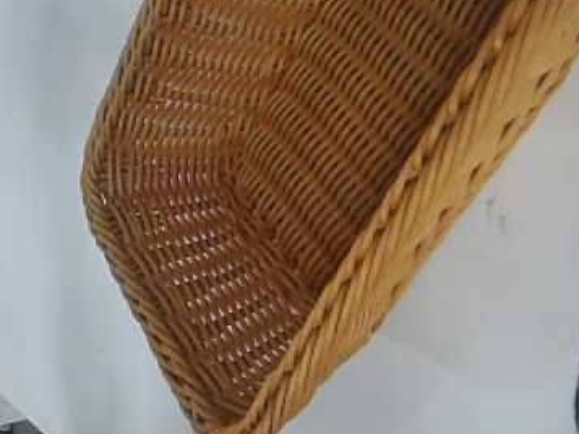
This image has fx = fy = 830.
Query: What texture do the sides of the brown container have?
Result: A woven wicker texture
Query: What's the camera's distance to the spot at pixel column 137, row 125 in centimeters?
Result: The spot at pixel column 137, row 125 is at a depth of 40.9 cm.
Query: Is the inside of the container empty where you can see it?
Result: Yes, it looks empty
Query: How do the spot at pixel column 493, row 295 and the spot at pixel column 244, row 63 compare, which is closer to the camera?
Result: Comparing the spot at pixel column 493, row 295 with the spot at pixel column 244, row 63, the nearer to the camera is the spot at pixel column 493, row 295.
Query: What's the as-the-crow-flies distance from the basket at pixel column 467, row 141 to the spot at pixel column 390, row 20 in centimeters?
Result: The spot at pixel column 390, row 20 lies at a distance from the basket at pixel column 467, row 141 of about 12.7 cm.
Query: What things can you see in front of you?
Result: A basket on a white surface
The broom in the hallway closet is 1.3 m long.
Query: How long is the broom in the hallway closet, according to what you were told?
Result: The broom in the hallway closet is 1.3 m long.
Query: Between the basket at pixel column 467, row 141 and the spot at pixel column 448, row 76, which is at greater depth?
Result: Of the two, the basket at pixel column 467, row 141 and the spot at pixel column 448, row 76, the farther is the spot at pixel column 448, row 76.
